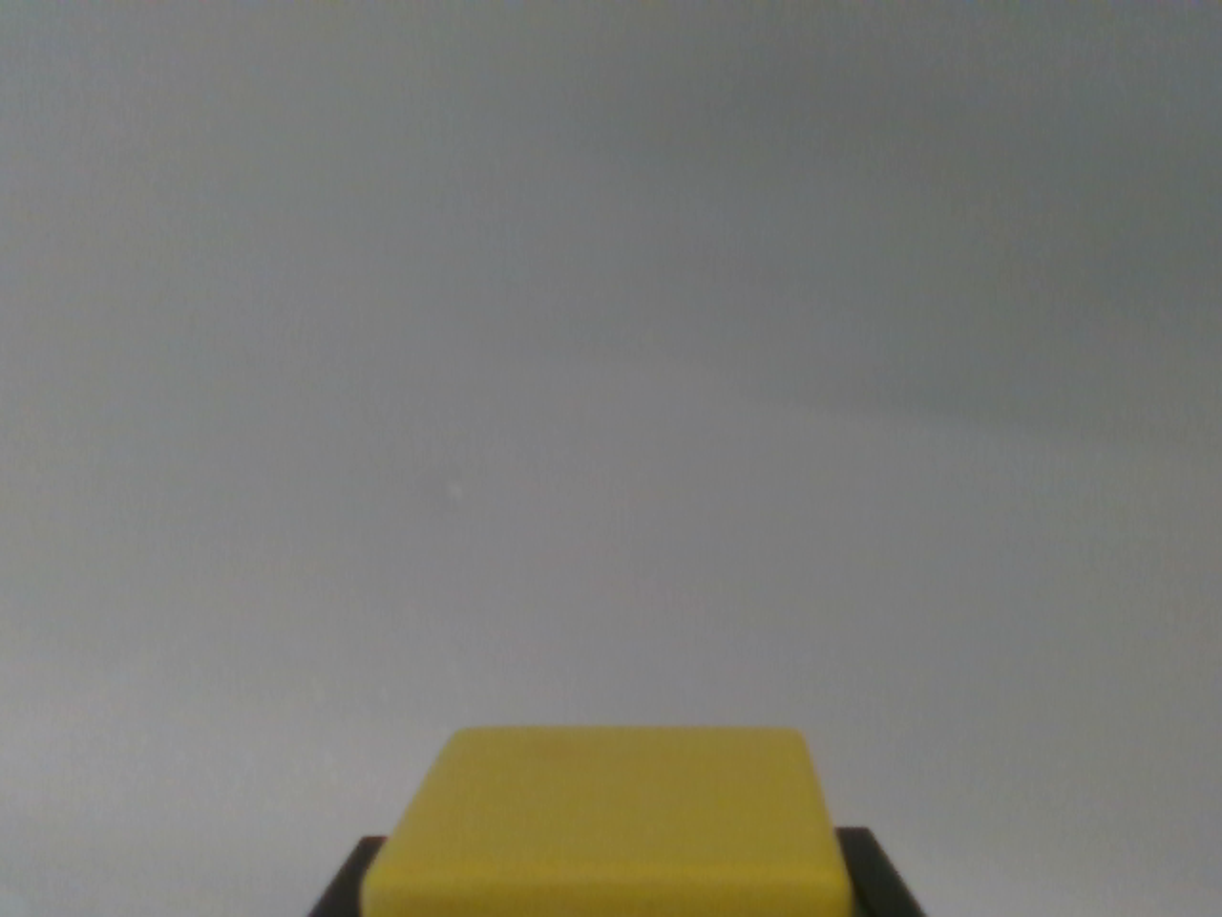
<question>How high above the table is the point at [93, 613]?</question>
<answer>0 millimetres.</answer>
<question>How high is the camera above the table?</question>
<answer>293 millimetres.</answer>
